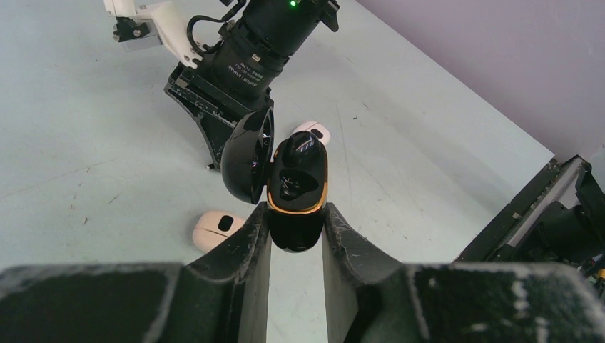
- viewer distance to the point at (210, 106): 28.5 cm
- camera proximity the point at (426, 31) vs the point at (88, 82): the point at (88, 82)
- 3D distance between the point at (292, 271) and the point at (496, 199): 36.0 cm
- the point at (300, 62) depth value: 56.8 cm
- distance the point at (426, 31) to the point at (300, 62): 40.3 cm
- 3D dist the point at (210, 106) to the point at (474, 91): 63.4 cm
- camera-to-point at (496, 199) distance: 47.9 cm
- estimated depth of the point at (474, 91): 69.1 cm
